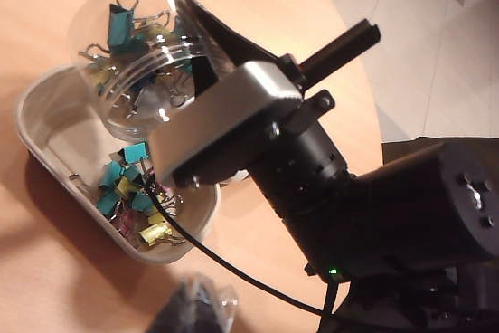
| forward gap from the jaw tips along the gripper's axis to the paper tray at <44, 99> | 0.25 metres |
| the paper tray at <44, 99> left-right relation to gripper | left |
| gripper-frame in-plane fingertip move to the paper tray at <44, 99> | left by 0.15 metres / down by 0.06 metres |
